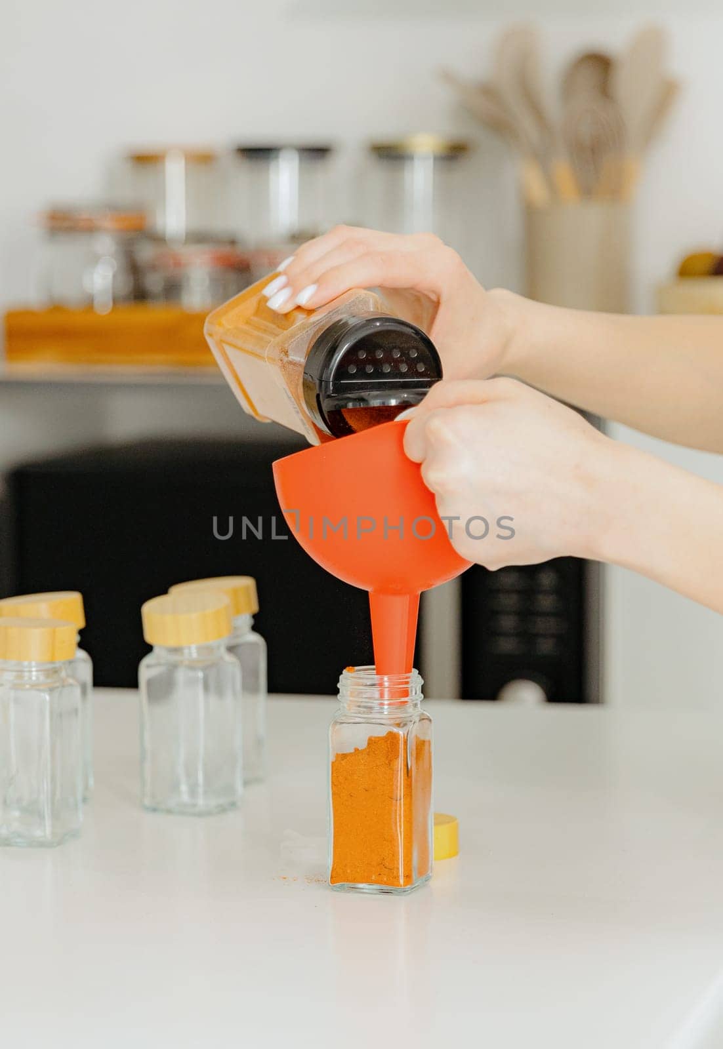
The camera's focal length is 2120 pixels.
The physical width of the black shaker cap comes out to six centimetres.
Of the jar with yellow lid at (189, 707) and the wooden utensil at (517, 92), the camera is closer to the jar with yellow lid.
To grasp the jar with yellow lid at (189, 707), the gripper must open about five centimetres.
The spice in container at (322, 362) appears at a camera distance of ninety-four centimetres.
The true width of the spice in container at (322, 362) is six centimetres.
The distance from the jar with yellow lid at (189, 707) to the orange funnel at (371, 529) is seventeen centimetres.
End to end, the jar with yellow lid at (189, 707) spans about ten centimetres.
